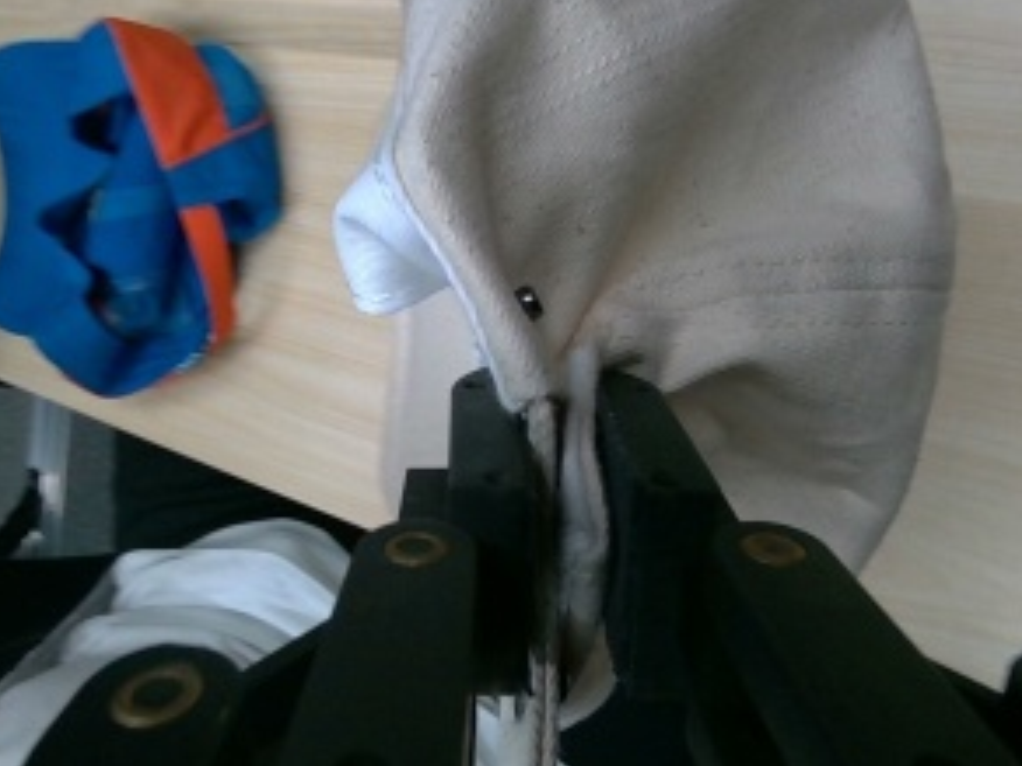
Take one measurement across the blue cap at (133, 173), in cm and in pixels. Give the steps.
Real span ≈ 18.5 cm
Edge pixels: (133, 22), (133, 393)
Span in pixels = 393 - 22 = 371 px
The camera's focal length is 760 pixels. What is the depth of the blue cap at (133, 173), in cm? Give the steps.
Distance from the camera = focal length × real span / span in pixels = 760 × 18.5 / 371 = 37.9 cm
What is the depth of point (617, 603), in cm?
8.1
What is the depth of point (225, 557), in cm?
45.9
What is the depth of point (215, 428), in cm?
41.5
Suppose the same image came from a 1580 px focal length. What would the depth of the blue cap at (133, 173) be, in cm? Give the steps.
Distance from the camera = focal length × real span / span in pixels = 1580 × 18.5 / 371 = 78.8 cm
